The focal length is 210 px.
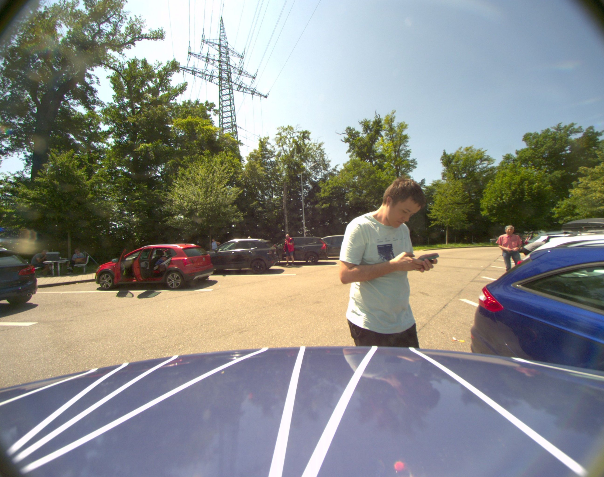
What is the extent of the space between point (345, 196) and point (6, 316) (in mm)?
29883

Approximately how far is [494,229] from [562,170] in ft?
78.3

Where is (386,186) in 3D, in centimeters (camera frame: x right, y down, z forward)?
(1160, -756, 2936)

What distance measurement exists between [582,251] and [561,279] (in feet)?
9.69

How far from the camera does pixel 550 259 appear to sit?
3.50 meters

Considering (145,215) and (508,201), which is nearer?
(145,215)

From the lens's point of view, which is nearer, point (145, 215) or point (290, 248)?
point (290, 248)

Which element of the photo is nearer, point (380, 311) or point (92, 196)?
point (380, 311)

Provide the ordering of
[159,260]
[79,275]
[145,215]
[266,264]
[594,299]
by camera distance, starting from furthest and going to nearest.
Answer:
1. [145,215]
2. [79,275]
3. [266,264]
4. [159,260]
5. [594,299]

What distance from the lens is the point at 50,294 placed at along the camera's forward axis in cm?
730

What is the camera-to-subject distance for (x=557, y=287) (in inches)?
55.8

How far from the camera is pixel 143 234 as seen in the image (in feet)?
64.9

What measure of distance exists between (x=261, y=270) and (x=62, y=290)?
7.28 meters

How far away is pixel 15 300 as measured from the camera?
16.9ft

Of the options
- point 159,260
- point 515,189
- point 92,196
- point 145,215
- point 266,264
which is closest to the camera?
point 159,260

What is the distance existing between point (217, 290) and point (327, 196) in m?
21.4

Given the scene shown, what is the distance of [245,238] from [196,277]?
16.3m

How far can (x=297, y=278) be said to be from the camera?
8.84m

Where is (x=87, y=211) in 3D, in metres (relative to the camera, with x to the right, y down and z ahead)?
(-12.38, -1.70, 12.20)

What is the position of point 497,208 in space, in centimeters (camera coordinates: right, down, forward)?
(2310, -390, 2521)

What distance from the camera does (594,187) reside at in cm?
1361

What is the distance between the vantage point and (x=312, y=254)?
1224 centimetres

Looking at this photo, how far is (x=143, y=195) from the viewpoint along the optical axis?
20.6 metres
